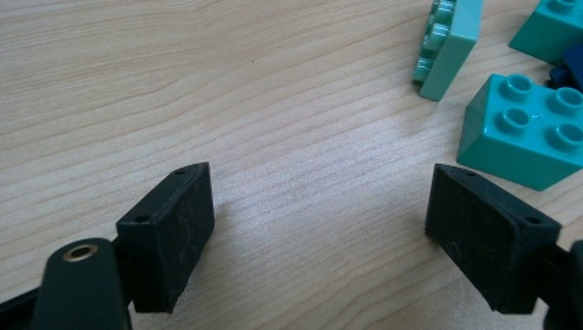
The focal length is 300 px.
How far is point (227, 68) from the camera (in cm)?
14.0
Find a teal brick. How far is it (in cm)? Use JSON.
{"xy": [549, 33], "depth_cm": 13.5}
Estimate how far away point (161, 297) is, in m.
0.06
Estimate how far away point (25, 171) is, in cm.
11.3
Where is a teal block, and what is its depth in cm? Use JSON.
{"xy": [521, 143], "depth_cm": 9.8}
